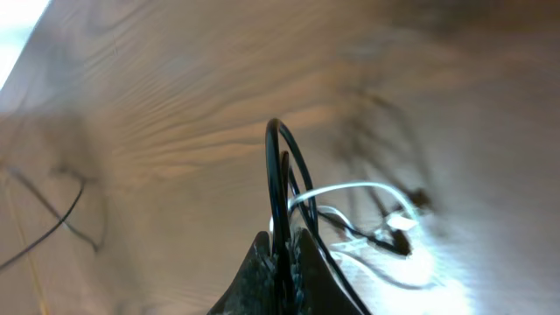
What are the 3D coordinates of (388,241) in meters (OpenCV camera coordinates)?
(0.087, 0.066, 0.222)

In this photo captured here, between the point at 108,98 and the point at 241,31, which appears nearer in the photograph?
the point at 241,31

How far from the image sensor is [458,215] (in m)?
0.19

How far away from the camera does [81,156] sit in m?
0.51

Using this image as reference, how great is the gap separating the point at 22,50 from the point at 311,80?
2.196 ft

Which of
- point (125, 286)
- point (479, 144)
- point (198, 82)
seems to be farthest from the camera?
point (125, 286)

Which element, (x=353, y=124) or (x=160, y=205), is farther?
(x=160, y=205)

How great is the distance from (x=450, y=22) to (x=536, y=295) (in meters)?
0.18

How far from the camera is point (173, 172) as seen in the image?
1.189ft

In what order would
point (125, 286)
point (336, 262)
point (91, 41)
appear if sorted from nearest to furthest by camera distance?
point (336, 262)
point (91, 41)
point (125, 286)

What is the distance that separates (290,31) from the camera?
0.779 feet

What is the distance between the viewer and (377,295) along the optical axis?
23.5 centimetres

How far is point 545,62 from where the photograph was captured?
15.6 cm

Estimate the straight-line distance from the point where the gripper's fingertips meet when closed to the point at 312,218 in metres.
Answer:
0.16

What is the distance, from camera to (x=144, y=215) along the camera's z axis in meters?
0.42

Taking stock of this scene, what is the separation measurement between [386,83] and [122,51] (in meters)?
0.35

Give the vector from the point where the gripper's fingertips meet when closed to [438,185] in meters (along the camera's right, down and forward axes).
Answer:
(0.112, -0.014, 0.101)

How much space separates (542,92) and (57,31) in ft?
2.09

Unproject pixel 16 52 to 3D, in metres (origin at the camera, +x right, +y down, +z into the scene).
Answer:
(-0.544, -0.215, 0.587)

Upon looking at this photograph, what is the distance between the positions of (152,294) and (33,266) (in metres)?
0.65

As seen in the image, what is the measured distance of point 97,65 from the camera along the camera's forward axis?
422mm

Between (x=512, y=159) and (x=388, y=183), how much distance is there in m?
0.08

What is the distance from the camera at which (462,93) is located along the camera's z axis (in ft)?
0.59

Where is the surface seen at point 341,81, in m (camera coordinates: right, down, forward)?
(0.050, -0.058, 0.221)

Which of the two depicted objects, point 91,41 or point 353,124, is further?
point 91,41

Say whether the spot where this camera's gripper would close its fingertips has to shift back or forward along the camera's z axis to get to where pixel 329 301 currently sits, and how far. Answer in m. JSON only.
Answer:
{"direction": "back", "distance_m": 0.039}

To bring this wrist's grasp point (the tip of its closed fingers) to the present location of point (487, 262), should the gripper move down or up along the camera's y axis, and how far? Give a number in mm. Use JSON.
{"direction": "down", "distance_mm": 36}
